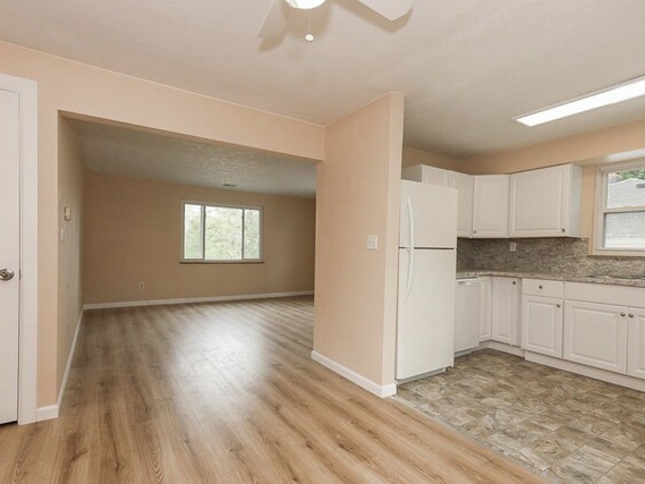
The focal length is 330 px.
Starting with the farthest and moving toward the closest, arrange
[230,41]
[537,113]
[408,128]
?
[408,128] > [537,113] > [230,41]

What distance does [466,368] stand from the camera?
332 centimetres

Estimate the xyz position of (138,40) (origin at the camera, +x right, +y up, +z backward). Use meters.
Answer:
(-1.13, 1.24, -2.00)

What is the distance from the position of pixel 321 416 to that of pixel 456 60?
2575 millimetres

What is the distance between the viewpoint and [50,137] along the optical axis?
217 centimetres

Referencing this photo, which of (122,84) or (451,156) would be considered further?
(451,156)

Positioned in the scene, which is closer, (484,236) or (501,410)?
(501,410)

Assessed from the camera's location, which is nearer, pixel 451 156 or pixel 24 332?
pixel 24 332

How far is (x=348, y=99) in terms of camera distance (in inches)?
109

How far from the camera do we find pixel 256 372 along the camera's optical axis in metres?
3.09

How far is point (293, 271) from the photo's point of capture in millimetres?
8161

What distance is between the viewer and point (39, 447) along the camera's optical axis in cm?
187

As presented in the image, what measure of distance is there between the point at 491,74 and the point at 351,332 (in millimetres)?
2302

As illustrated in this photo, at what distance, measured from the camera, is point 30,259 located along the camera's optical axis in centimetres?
210

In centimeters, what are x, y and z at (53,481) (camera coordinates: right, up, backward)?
(-133, -118, -160)

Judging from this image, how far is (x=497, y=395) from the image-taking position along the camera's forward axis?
271 cm

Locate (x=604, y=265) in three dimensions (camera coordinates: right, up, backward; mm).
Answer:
(2973, -250, -3513)

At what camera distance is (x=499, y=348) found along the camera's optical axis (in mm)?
3966

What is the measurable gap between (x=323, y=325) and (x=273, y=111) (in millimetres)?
2141

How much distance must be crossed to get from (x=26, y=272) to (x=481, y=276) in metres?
4.17

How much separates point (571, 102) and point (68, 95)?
3708 mm

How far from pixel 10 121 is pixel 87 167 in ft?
12.5

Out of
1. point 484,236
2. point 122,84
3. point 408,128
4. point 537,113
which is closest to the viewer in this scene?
point 122,84
